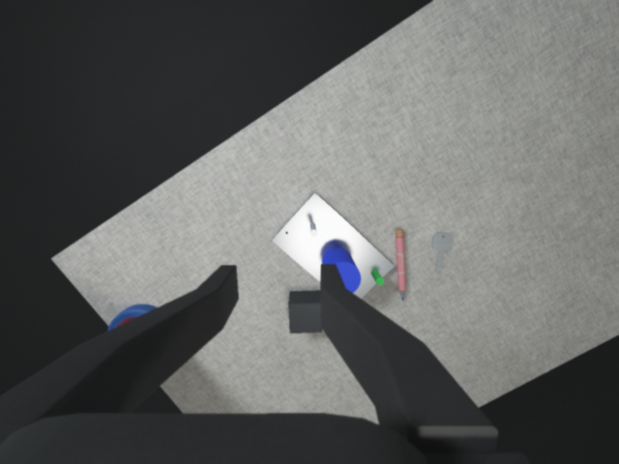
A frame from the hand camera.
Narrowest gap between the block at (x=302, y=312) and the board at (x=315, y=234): 1.2 cm
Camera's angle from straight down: 13°
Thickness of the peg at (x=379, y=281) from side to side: 1.1 cm
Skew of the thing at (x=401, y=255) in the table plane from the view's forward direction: 2°
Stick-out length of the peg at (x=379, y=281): 3.1 cm
